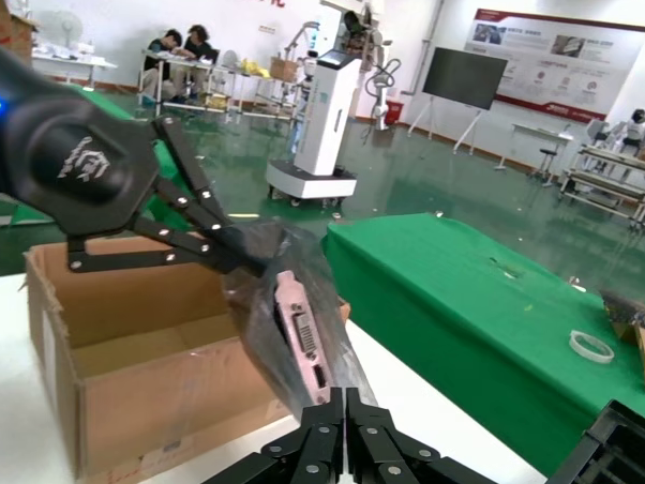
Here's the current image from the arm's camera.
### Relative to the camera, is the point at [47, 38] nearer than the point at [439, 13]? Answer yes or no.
yes

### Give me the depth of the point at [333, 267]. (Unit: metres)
around 1.24m

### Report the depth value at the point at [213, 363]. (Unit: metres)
around 0.42m

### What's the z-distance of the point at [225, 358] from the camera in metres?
around 0.42m

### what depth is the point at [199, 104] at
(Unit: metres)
around 5.29m

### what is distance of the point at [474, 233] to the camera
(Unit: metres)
around 1.53m

